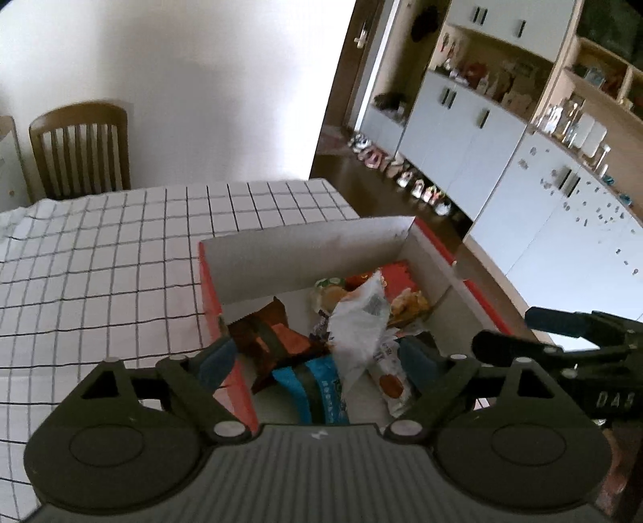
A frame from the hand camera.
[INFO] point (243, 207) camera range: 49.9 centimeters.
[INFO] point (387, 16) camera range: 201.1 centimeters.
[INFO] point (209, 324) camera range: 31.3 centimeters.
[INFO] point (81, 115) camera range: 69.7 centimeters.
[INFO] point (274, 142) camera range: 119.7 centimeters.
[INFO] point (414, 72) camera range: 241.9 centimeters.
